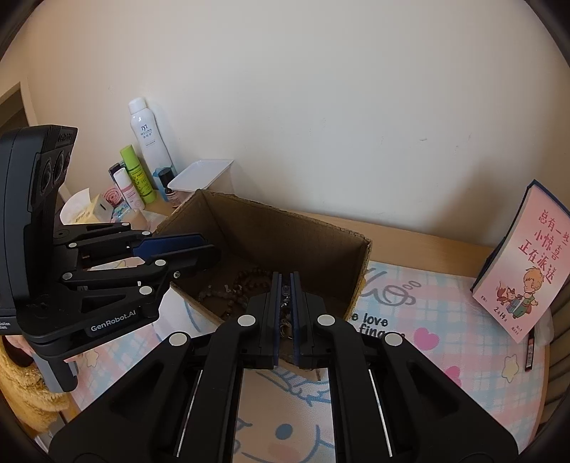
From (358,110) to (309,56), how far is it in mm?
90

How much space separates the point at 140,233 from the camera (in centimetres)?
14.2

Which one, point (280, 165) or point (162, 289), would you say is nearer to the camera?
point (162, 289)

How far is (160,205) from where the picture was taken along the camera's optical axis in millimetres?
439

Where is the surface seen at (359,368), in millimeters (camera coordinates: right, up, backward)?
(23, -43, -53)

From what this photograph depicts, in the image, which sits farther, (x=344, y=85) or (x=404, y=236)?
(x=404, y=236)

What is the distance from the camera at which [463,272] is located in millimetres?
218

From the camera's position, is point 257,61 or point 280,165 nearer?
point 257,61

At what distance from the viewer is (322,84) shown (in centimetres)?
22.5

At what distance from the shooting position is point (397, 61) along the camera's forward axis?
6.59 inches

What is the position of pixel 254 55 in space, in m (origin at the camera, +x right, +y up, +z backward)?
(-0.039, 0.224, -0.223)

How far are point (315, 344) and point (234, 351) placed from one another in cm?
2.9

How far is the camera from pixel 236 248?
270mm

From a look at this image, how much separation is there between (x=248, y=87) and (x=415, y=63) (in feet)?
0.723

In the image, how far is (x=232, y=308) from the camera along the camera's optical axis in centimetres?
22.9

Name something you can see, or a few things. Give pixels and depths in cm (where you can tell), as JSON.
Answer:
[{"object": "patterned mat", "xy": [445, 320], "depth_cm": 18.0}, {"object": "pink calendar block", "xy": [524, 263]}]

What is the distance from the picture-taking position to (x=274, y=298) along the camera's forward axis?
9.5 centimetres

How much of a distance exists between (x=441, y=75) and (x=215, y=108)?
0.323 meters
